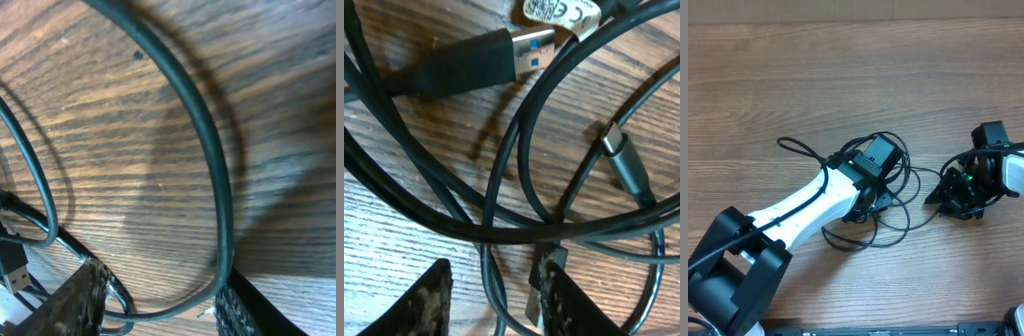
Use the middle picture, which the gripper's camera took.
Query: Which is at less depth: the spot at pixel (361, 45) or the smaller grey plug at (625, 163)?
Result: the spot at pixel (361, 45)
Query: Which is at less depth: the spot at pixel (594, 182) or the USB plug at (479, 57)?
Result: the USB plug at (479, 57)
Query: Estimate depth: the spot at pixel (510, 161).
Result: 11 centimetres
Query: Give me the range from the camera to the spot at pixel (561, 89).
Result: 10 centimetres
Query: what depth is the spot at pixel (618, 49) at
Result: 10 centimetres
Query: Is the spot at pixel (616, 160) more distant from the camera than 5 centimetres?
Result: yes
